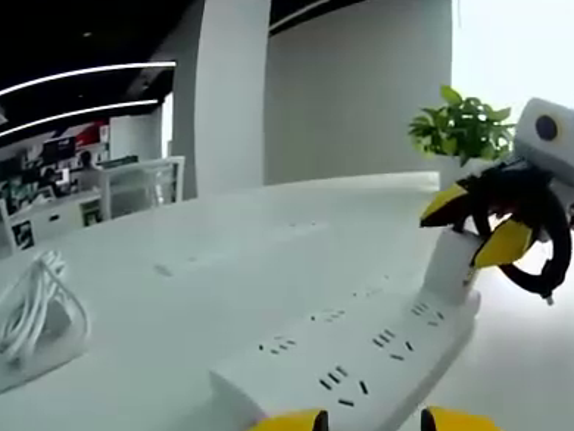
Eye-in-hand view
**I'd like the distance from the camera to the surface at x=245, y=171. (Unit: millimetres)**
2813 millimetres.

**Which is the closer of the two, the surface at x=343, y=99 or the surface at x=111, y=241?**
The surface at x=111, y=241, it seems.

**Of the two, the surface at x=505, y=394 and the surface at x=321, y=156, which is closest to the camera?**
The surface at x=505, y=394, I think.

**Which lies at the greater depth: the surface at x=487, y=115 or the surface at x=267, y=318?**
It's the surface at x=487, y=115.

